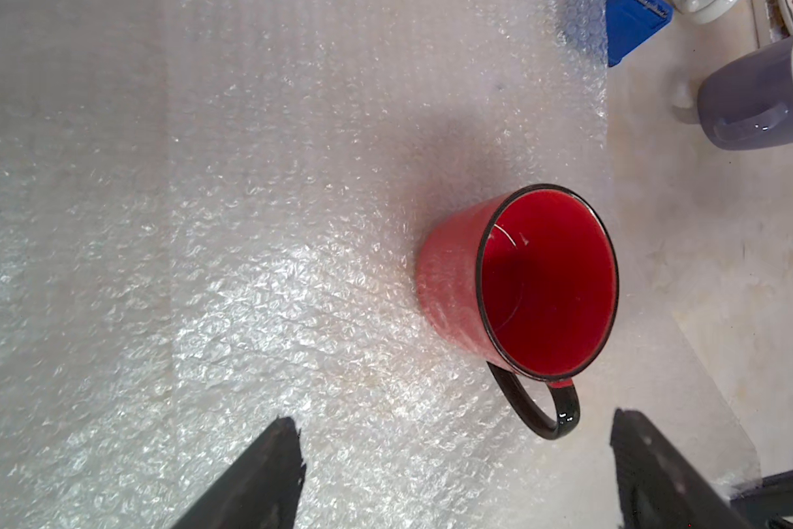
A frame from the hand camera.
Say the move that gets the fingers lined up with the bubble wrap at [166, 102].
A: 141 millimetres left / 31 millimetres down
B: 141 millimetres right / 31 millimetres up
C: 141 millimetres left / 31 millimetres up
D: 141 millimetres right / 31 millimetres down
C: 141 millimetres left / 31 millimetres up
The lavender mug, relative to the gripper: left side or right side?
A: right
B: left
A: right
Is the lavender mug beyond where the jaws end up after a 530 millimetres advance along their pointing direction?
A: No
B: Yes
A: No
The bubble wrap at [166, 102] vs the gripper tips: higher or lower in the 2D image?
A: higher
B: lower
A: higher
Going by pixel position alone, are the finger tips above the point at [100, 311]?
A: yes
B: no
B: no
